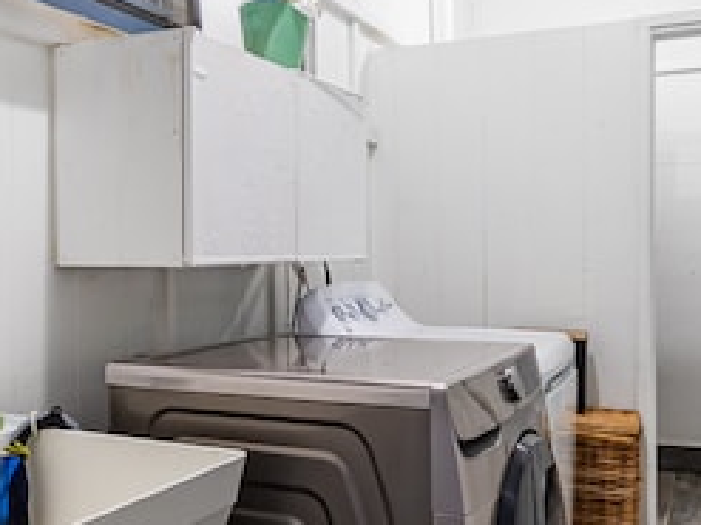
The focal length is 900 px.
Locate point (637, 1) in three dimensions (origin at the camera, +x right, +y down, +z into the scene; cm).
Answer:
(154, -142, 515)

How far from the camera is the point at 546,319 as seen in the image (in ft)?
11.1

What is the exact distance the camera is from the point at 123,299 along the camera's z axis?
81.4 inches

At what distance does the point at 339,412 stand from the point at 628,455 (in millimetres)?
1724

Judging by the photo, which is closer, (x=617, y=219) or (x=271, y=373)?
(x=271, y=373)

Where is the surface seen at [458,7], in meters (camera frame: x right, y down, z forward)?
(0.53, -1.30, 4.74)

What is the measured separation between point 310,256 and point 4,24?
3.11ft

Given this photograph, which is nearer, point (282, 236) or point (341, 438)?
point (341, 438)

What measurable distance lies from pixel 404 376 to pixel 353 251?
1.01m

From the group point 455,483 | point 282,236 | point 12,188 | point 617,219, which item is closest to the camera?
point 455,483

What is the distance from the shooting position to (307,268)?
291 cm

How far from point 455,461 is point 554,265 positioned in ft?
6.59

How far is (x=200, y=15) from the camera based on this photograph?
224 cm

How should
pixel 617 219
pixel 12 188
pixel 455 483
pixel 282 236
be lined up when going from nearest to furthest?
1. pixel 455 483
2. pixel 12 188
3. pixel 282 236
4. pixel 617 219

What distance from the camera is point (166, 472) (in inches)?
55.8

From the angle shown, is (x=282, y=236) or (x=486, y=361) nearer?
(x=486, y=361)

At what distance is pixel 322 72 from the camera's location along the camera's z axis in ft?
10.4

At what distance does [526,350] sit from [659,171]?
3484 millimetres

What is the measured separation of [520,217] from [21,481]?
2.39 meters

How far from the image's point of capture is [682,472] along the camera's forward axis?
16.7 ft

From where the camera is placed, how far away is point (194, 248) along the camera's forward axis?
5.90 feet

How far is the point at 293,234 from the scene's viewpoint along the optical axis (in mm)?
2230

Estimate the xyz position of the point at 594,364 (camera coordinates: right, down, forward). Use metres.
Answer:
(0.87, 0.37, 3.34)
